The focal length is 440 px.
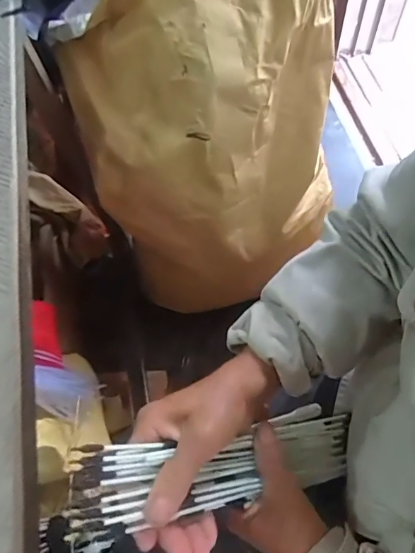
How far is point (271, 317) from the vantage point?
0.354 meters

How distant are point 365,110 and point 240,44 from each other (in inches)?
60.15

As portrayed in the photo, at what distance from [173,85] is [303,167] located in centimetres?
30.6

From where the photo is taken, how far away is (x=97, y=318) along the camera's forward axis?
1.253 m

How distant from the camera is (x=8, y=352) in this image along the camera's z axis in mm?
348

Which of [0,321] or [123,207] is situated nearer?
[0,321]

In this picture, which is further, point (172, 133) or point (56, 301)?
point (56, 301)

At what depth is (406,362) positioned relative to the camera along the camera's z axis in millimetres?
349

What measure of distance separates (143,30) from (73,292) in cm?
74.9

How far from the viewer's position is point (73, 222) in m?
1.130

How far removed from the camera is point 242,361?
0.334 metres

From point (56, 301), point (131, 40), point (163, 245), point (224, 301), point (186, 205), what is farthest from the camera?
point (56, 301)

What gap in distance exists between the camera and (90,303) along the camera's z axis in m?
1.251

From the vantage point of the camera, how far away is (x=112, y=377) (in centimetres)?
115.4

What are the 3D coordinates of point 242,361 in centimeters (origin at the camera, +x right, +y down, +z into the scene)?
(2.7, 6.3, 33.4)

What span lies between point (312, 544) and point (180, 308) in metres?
0.845

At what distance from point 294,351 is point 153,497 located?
13.6 cm

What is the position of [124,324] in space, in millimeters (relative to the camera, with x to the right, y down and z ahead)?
(-229, 130, 1270)

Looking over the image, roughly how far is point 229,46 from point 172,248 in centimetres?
36.7

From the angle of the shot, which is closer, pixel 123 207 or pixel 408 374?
pixel 408 374

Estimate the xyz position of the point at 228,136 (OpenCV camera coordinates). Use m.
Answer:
(0.034, -0.220, 0.671)

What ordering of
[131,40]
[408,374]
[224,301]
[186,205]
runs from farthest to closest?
1. [224,301]
2. [186,205]
3. [131,40]
4. [408,374]

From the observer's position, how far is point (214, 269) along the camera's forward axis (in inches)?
34.21
